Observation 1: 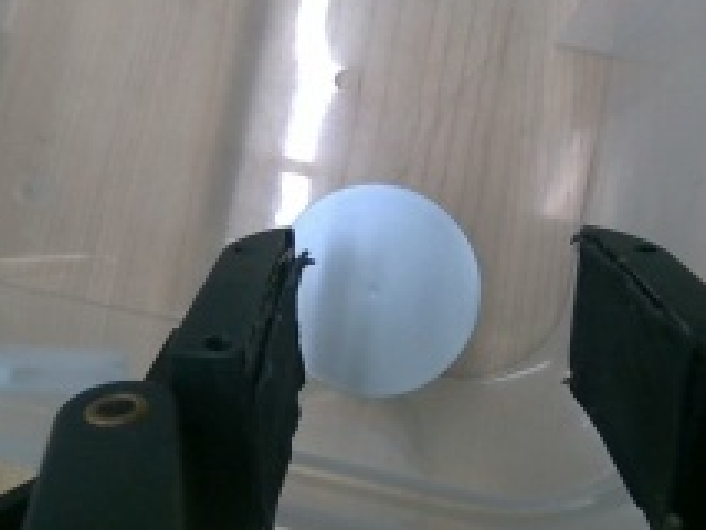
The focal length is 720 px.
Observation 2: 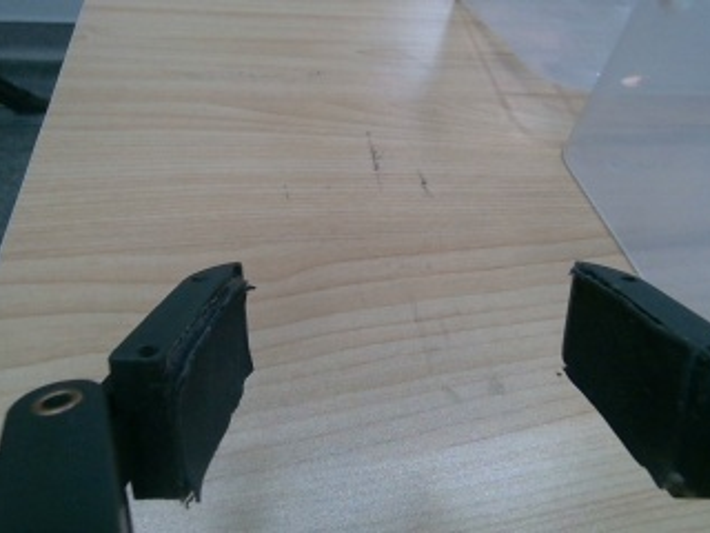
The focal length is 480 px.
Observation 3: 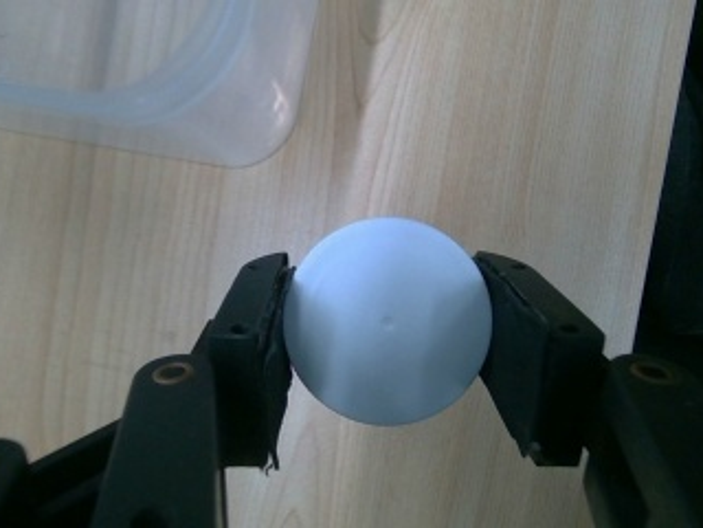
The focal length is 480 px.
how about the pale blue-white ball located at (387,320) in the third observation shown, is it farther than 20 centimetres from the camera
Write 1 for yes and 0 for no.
0
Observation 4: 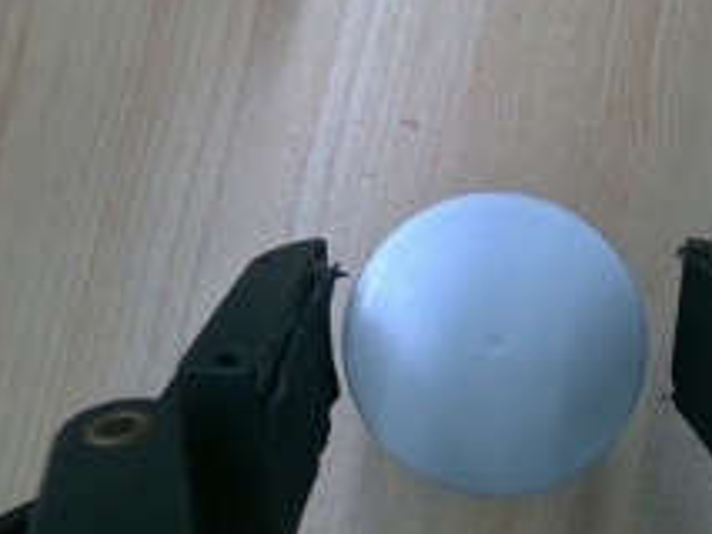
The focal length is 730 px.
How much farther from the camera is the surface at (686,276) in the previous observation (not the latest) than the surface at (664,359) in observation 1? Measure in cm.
22.0 centimetres
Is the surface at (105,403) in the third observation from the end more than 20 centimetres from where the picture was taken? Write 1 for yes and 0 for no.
0
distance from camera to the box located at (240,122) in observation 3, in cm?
21.1 centimetres
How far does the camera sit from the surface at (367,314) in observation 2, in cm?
17.6 centimetres
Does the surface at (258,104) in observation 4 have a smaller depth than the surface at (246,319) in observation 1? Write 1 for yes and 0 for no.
0
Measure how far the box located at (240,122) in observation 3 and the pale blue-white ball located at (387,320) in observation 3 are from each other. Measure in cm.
15.5 centimetres
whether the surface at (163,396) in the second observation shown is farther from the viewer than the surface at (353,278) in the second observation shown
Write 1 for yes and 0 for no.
0
